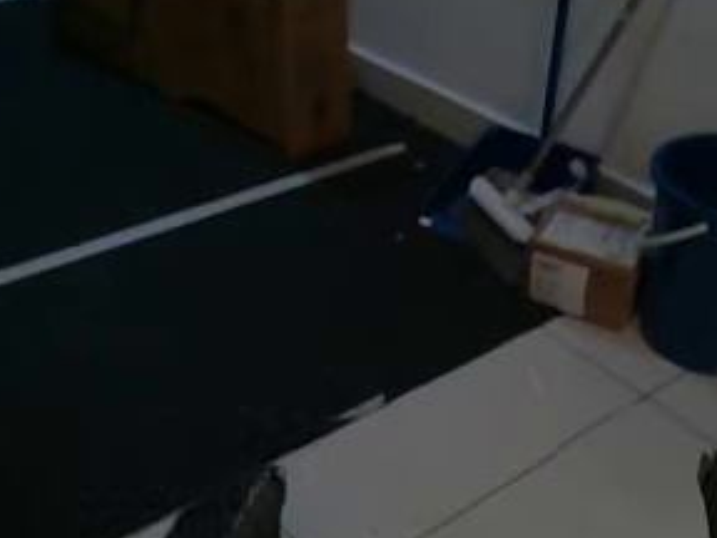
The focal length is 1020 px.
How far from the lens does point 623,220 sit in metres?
1.50

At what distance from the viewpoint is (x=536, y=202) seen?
1604 mm

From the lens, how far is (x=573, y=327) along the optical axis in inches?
56.62

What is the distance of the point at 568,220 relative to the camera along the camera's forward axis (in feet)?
4.95

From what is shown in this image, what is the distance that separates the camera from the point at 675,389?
1.33 m
